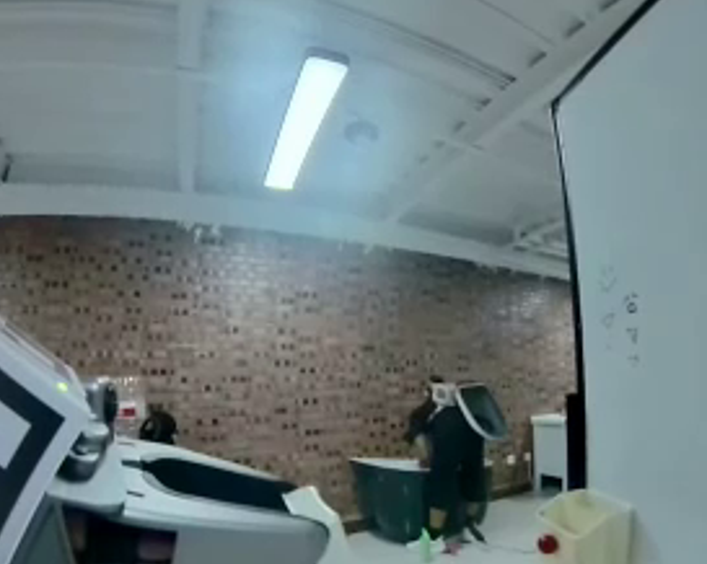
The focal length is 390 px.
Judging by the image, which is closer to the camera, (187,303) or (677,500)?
(677,500)

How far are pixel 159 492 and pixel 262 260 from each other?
3.036 metres

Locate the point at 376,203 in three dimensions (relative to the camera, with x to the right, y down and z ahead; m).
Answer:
(0.192, -0.693, 3.501)

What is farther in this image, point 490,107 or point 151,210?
point 151,210

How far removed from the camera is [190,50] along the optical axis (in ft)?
5.874

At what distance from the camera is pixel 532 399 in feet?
11.939

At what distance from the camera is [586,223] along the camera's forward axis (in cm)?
59.7

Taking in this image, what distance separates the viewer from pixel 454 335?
3.502 m

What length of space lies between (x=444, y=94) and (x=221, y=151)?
1.528 metres

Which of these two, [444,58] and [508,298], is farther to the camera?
[508,298]

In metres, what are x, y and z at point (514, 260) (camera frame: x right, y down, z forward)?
(1.687, -0.282, 3.995)

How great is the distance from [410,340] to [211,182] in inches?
80.18

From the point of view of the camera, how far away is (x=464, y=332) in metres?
3.546

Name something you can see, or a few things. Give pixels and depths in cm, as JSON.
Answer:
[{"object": "box", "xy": [586, 534], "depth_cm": 38.6}]

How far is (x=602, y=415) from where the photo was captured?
50.3 cm

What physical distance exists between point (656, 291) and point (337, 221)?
120.26 inches

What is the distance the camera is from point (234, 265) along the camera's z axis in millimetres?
3028

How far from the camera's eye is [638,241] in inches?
18.52
